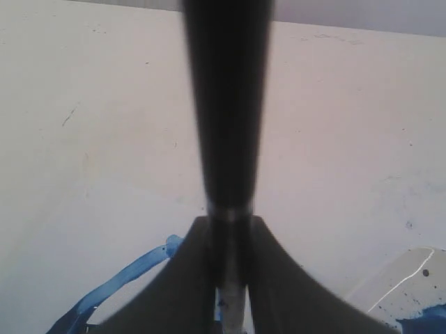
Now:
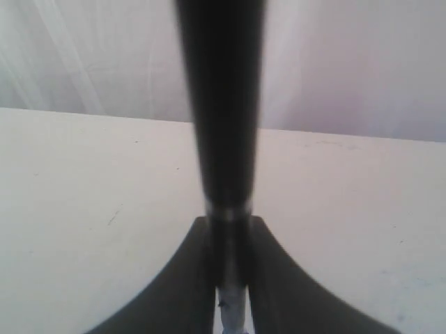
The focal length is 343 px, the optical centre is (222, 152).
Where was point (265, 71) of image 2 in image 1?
out of view
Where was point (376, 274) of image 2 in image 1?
[381, 180]
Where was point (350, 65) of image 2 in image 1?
out of view
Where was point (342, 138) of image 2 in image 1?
[345, 31]
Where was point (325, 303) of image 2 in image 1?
on the gripper
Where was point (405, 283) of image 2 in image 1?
[414, 190]
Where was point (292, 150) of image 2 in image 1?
[286, 44]
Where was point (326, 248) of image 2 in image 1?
[324, 152]
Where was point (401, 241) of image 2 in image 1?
[410, 145]
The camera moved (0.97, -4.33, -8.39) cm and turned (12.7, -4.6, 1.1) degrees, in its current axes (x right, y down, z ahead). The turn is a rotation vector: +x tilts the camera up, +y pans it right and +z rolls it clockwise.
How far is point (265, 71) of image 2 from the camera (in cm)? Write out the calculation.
Match in image 1: out of view, so can't triangulate
Depth ≈ 66.7 cm
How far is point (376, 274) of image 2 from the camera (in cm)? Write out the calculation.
Match in image 1: (381, 180)
Lens distortion: small
Without the rotation = (381, 180) rotated by (-12.7, 4.6, -1.1) degrees = (425, 259)
Disparity in x = 425 − 376 = 49 px
Pixels from centre = 425 − 222 = 203 px
Depth = (focal length × move right − pixels from centre × move ahead) / disparity = (343 × 0.97 − 203 × (-8.39)) / 49 = (332.71 − (-1703.17)) / 49 = 2035.88 / 49 = 41.5 cm
